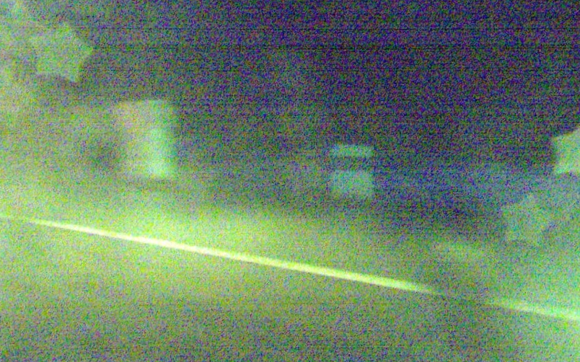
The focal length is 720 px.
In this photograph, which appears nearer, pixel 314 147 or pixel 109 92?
pixel 314 147

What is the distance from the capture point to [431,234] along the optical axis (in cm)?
1735

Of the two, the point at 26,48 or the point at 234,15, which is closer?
the point at 234,15

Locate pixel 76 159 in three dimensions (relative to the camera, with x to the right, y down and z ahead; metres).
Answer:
(-7.35, -0.76, 25.43)

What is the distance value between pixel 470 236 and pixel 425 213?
19.0 ft

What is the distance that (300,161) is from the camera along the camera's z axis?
60.8 ft

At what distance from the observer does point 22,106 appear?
30.6 meters

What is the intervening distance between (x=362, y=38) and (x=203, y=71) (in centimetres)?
495

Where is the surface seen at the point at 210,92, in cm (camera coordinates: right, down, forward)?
(-250, -274, 2292)

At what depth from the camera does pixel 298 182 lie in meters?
17.2

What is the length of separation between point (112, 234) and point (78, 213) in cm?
652

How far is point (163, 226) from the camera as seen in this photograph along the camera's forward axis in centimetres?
1784

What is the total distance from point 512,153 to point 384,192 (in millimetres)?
3096

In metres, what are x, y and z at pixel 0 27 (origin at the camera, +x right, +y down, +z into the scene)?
(-15.73, -8.15, 39.75)

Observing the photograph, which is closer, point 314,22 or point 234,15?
point 314,22

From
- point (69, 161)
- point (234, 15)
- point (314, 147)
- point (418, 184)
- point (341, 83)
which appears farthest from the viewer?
point (234, 15)

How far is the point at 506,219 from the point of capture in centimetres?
1023

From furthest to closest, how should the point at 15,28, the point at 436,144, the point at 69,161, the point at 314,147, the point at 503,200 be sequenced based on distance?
the point at 15,28, the point at 69,161, the point at 314,147, the point at 436,144, the point at 503,200

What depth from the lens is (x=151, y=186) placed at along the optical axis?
16.9 m

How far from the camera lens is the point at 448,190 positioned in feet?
47.4

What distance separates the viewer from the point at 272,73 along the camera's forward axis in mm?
21098

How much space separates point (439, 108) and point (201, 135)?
28.2ft

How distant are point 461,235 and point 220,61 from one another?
39.5 ft
